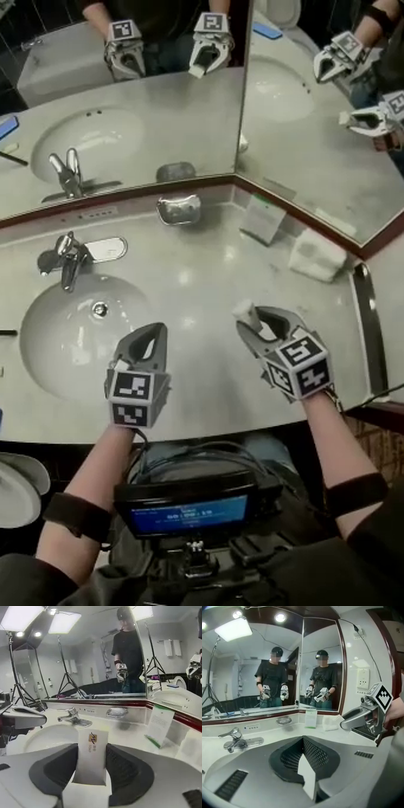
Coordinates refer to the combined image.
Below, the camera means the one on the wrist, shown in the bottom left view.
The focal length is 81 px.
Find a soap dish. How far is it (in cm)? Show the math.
Position in the image: (117, 712)
Edges: (106, 712), (127, 712)
Span in the image = 127 - 106 = 21 px
True span ≈ 11.0 cm
Depth = focal length · true span / span in the image = 81 · 11.0 / 21 = 42.4 cm
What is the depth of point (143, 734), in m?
0.325
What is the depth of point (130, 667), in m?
0.882
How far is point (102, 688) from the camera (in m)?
2.308
